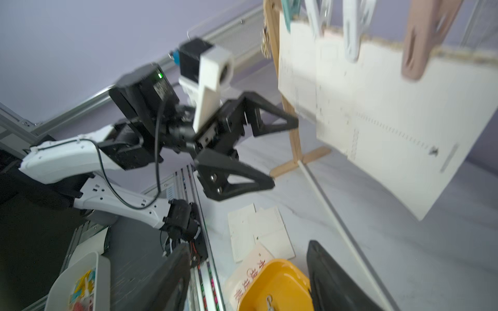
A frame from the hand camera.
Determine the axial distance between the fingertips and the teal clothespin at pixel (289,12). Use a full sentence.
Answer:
The forward distance from the fingertips along the approach axis to the teal clothespin at pixel (289,12) is 9.1 inches.
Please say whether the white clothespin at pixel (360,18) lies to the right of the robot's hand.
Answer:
Yep.
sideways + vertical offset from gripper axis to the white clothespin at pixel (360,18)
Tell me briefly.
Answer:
Go 4.0 inches to the right and 4.6 inches up.
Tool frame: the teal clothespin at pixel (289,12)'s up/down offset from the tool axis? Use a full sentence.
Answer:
From the hand camera's perspective, the teal clothespin at pixel (289,12) is offset from the gripper centerline by 5.6 inches up.
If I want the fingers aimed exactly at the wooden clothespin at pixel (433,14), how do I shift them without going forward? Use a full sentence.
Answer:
The in-plane displacement between the gripper axis and the wooden clothespin at pixel (433,14) amounts to 4.6 inches to the right and 4.4 inches up.
